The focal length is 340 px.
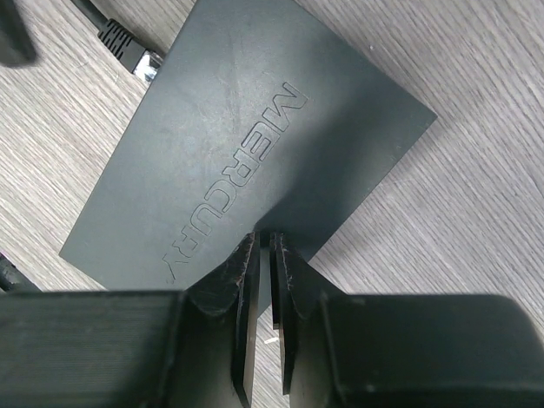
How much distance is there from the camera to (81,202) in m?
0.188

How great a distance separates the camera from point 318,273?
9.7 cm

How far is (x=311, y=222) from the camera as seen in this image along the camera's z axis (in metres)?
0.147

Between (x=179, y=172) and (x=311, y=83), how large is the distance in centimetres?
6.7

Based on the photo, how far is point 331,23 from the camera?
144 mm

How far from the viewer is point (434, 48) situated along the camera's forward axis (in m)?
0.142

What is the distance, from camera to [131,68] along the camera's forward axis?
0.477 ft

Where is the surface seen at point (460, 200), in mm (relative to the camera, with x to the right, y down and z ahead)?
(89, -1, 160)

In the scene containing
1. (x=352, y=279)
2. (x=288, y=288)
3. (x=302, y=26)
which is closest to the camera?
(x=288, y=288)

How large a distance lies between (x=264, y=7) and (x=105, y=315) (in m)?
0.124

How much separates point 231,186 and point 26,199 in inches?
5.16

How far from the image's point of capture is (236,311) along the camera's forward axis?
0.077 metres

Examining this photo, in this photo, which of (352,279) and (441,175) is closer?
(441,175)

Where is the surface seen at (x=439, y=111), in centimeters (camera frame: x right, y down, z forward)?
(7.4, -4.1, 15.0)

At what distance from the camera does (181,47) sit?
0.432 feet

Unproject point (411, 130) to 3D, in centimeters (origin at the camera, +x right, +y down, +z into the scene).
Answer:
(5.4, -2.8, 13.1)

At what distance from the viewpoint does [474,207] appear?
0.161 meters

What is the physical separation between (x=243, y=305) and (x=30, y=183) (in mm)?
165

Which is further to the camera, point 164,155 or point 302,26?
point 164,155

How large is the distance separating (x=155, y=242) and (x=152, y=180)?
0.098 feet

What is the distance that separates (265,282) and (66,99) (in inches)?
5.35

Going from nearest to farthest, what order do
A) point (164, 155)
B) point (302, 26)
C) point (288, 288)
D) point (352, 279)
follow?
point (288, 288), point (302, 26), point (164, 155), point (352, 279)

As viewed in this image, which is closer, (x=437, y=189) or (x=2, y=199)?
(x=437, y=189)
